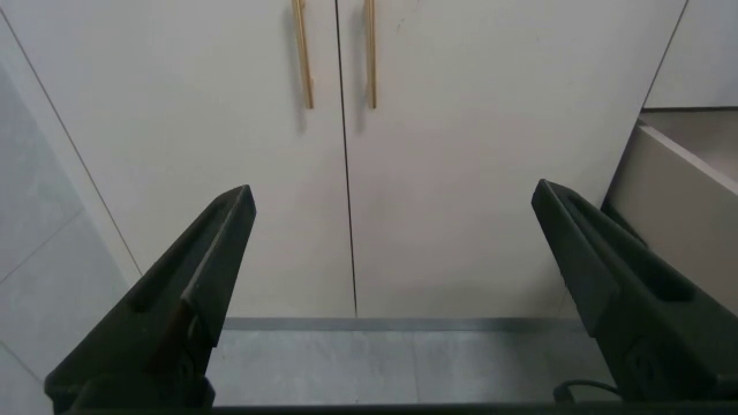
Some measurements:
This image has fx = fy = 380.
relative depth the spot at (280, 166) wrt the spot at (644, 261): 42.0 centimetres
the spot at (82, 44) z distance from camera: 41.5 centimetres
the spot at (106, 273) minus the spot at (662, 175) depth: 13.8 centimetres
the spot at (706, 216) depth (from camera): 39.5 centimetres
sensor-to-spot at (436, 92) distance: 44.4 centimetres
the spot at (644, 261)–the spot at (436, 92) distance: 39.0 centimetres
